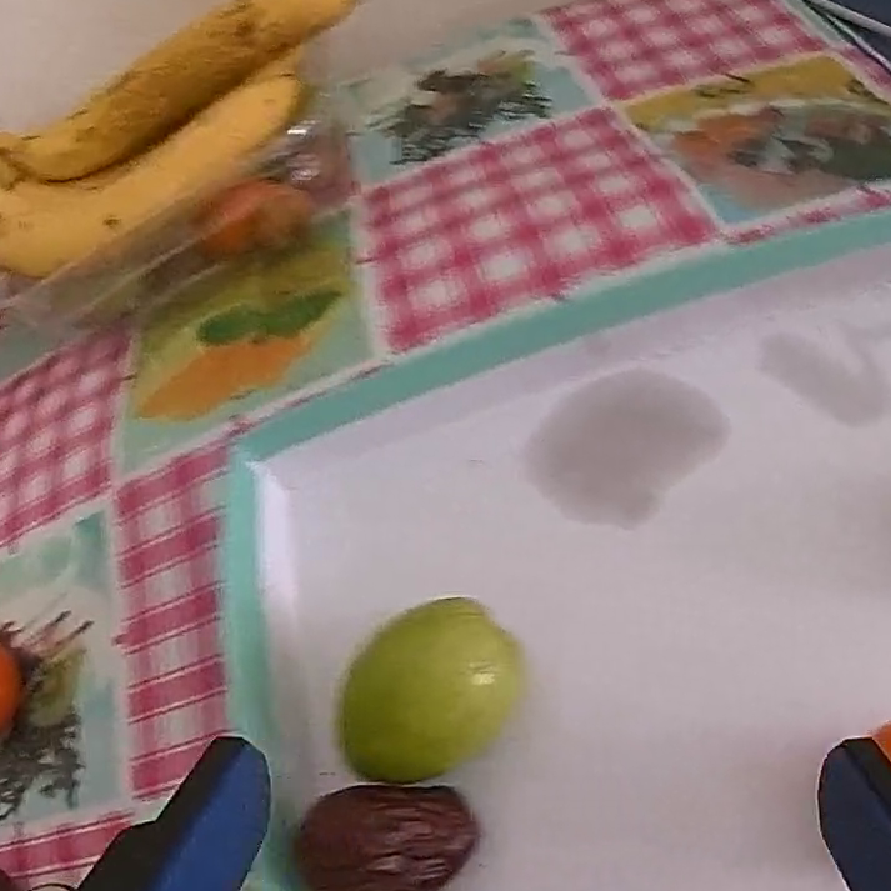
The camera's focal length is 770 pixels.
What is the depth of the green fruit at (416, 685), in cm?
18.1
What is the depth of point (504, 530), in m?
0.220
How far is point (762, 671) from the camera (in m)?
0.186
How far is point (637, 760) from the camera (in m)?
0.183
